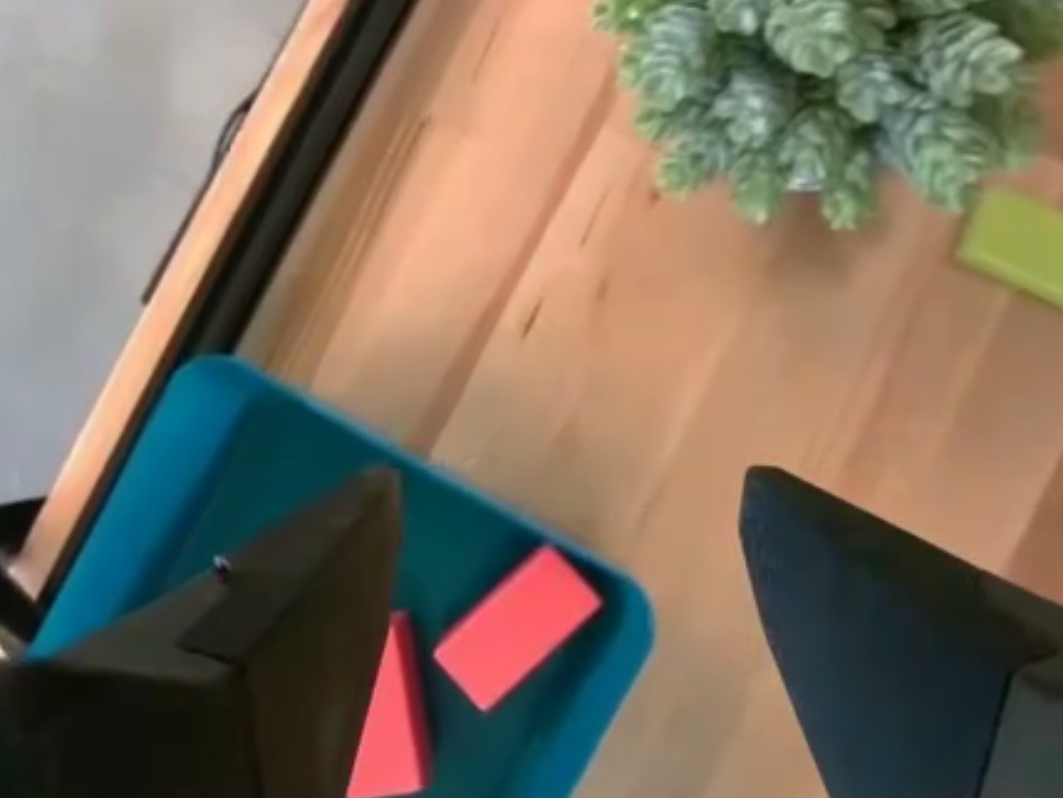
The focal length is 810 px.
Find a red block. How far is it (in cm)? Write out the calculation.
Position in the image: (543, 603)
Opposite edges: (456, 683), (575, 571)
Apparent size = √((575 − 456)² + (683 − 571)²) = 163 px
True size ≈ 6.1 cm
Distance = focal length × true size ÷ apparent size = 810 × 6.1 ÷ 163 = 30.3 cm
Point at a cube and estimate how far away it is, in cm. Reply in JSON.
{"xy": [1034, 246], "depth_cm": 30.7}
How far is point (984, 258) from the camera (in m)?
0.311
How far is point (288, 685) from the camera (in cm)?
6.6
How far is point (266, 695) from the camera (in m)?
0.062
